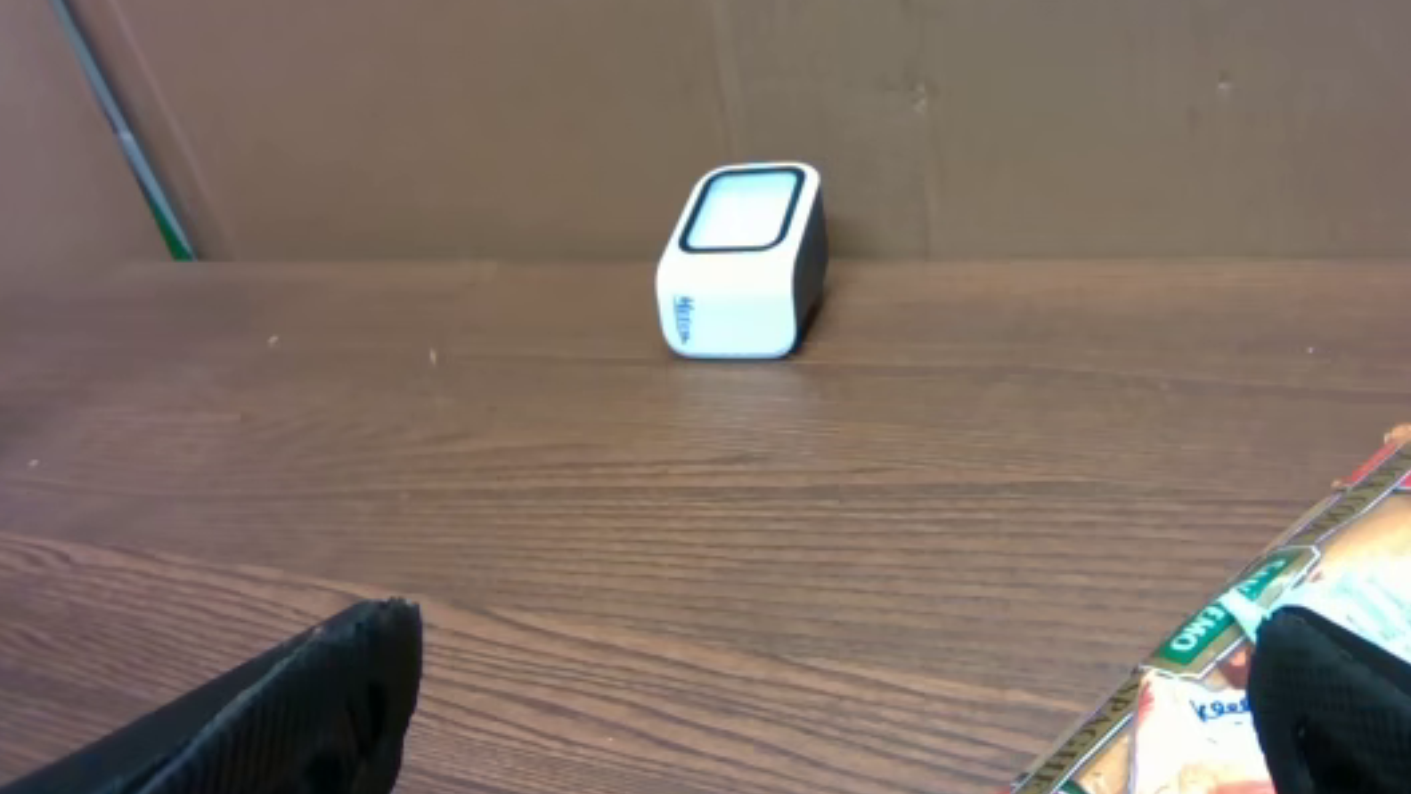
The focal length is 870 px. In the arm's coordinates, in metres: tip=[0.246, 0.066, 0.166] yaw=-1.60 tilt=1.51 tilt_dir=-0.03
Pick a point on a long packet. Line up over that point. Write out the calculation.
Long packet: at (1155, 760)
Going straight down, the gripper lands: below the picture
Offset right in the picture ~ 0.061 m
Offset up in the picture ~ 0.064 m
Picture right, in the arm's axes = (cos(yaw), sin(yaw)) = (cos(-1.60), sin(-1.60)) = (-0.029, -1.000)
Picture up, in the arm's axes = (-sin(yaw), cos(yaw)) = (1.000, -0.029)
Move = offset right * picture right + offset up * picture up = 0.061 * (-0.029, -1.000) + 0.064 * (1.000, -0.029) = (0.062, -0.063) m
Target = tip + move = (0.246, 0.066) + (0.062, -0.063) = (0.308, 0.003) m
Distance to move = sqrt(0.062**2 + (-0.063)**2) = 0.088 m
Lined up to begin with (within 0.02 m)? 0.088 >= 0.02, so no
